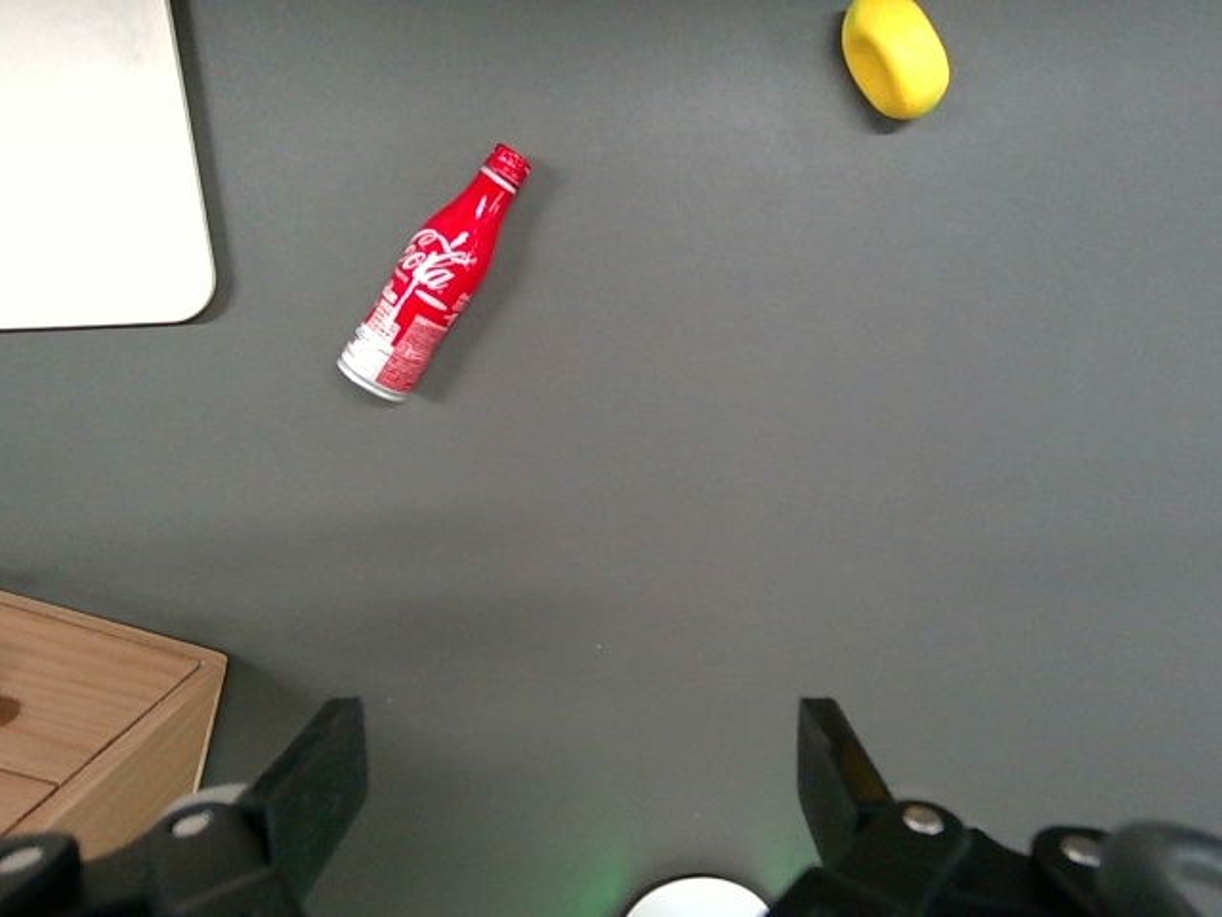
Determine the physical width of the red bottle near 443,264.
Approximately 0.050 metres.

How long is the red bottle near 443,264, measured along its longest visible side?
Approximately 0.184 metres.

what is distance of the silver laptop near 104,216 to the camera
Approximately 0.506 metres.

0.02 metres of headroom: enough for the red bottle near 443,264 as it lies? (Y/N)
N.

